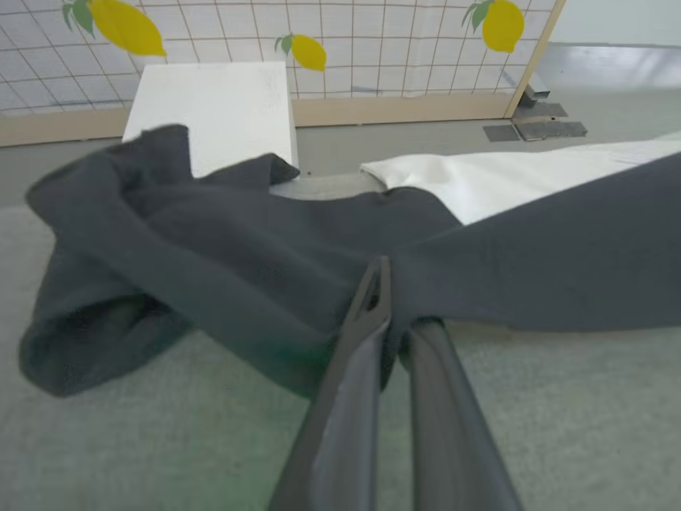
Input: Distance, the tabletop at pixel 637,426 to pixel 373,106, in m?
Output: 0.644 m.
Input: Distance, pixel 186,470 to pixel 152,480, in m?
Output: 0.010 m.
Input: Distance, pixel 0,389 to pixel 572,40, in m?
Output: 1.047 m.
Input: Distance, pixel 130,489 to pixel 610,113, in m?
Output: 1.002 m.
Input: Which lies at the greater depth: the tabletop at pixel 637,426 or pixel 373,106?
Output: Pixel 373,106.
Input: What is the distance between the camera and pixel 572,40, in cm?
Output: 73.2 cm.
